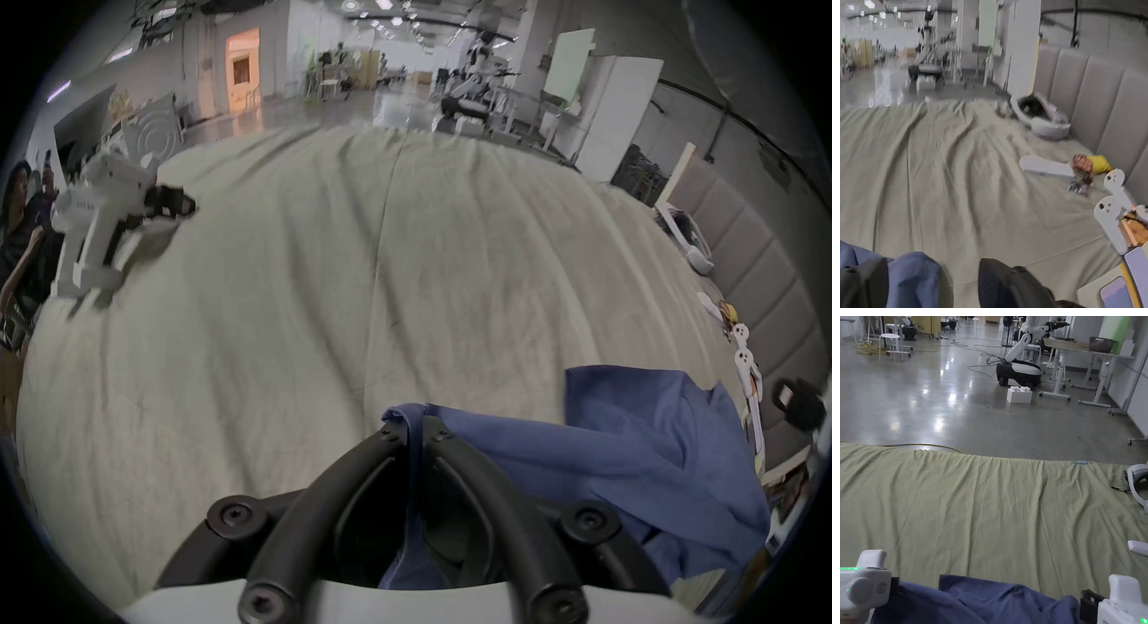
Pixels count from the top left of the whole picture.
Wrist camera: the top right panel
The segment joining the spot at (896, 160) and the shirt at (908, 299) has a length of 296 mm.
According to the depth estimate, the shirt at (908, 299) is 135 mm from the camera.
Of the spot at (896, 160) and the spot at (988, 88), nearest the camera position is the spot at (896, 160).
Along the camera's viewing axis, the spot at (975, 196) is 327 mm out.
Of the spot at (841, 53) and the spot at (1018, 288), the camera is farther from the spot at (841, 53).
